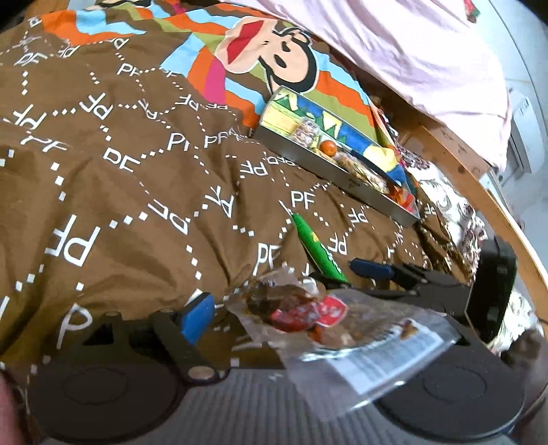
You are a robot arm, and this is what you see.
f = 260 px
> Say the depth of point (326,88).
59.5 centimeters.
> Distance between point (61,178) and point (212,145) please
19.2 centimeters.
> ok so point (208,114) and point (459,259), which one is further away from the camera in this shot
Point (459,259).
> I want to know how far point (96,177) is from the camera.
11.5 centimeters.
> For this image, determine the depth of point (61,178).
9.4 centimeters.
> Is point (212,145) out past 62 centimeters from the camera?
No.
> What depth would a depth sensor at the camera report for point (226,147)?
27.1 centimeters.
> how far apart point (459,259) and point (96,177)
52.4 centimeters.
